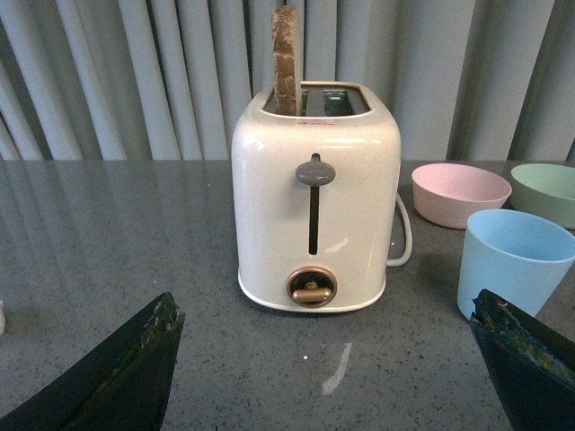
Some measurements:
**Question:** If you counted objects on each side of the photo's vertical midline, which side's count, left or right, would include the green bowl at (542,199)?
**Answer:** right

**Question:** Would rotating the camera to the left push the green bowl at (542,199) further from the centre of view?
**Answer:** yes

